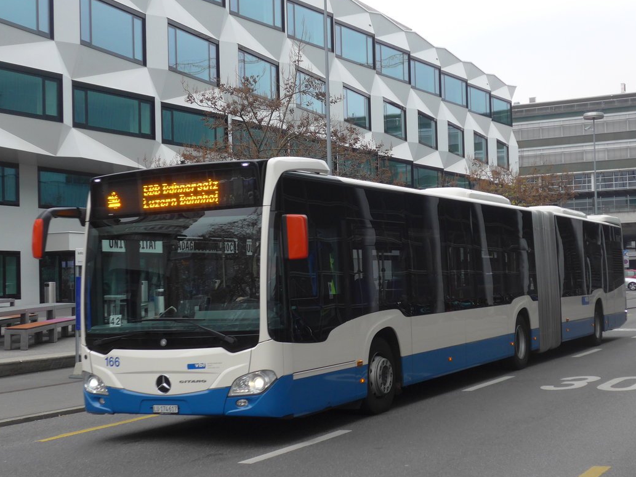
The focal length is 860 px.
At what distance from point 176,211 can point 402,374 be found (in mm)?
3566

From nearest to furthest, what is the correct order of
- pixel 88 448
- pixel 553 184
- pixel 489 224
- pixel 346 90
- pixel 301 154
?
1. pixel 88 448
2. pixel 489 224
3. pixel 301 154
4. pixel 346 90
5. pixel 553 184

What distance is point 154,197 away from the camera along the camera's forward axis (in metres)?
8.71

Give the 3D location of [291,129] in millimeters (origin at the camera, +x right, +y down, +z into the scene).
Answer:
(-775, -3190, 25099)

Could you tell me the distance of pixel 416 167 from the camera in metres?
49.0

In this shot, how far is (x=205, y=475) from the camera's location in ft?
22.7

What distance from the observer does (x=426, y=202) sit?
37.4 feet

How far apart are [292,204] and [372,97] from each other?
36842 millimetres

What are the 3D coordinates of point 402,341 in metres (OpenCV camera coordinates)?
(1.02, 1.24, 10.33)

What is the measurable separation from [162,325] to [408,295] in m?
3.46

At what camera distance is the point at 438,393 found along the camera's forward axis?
38.3 ft

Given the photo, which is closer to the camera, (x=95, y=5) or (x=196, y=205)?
(x=196, y=205)

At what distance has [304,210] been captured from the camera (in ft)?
28.5

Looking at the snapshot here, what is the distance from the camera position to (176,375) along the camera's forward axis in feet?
27.0

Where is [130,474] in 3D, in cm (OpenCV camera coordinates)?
(-156, 196, 707)

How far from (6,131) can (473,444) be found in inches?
884

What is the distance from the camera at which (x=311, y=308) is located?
8562 mm

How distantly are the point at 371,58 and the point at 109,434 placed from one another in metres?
38.2

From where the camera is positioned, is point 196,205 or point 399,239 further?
point 399,239

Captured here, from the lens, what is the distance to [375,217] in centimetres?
1001

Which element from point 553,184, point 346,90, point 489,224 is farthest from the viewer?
point 553,184

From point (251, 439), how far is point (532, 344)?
24.9ft

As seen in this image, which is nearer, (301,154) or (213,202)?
(213,202)
